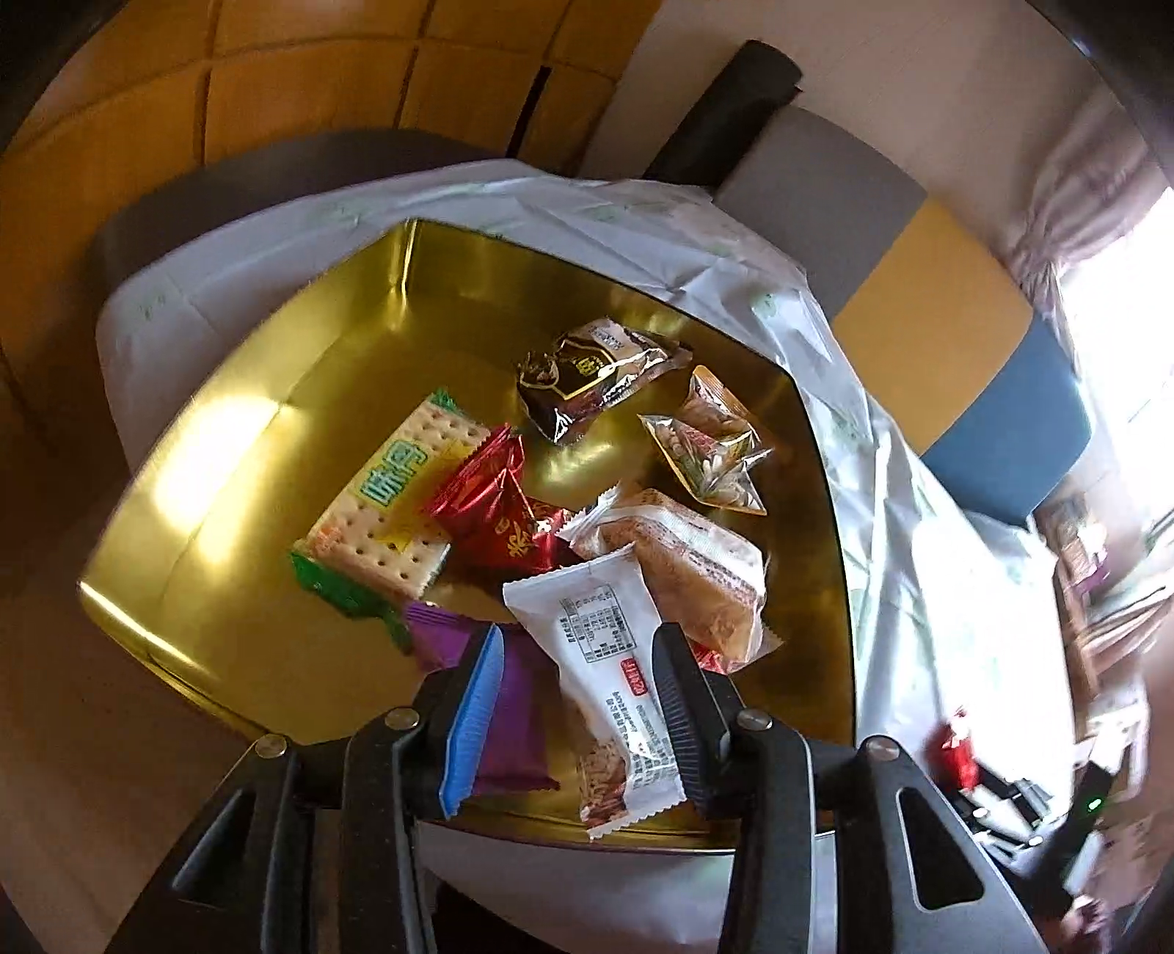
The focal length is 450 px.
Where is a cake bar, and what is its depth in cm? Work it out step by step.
Pixel: (690, 566)
Opposite edges: (613, 506), (762, 630)
Apparent span = sqrt((762 - 613)^2 + (630 - 506)^2) = 194 px
Actual span: about 7.4 cm
Depth = focal length * actual span / apparent span = 450 * 7.4 / 194 = 17.2 cm
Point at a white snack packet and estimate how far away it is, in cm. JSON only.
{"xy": [602, 661], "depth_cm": 13.3}
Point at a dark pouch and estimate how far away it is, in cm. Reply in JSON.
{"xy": [588, 375], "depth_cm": 21.0}
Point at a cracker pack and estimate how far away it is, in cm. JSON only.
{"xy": [389, 507], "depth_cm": 15.8}
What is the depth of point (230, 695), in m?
0.117
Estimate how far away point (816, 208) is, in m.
0.700
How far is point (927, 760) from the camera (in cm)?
20.5
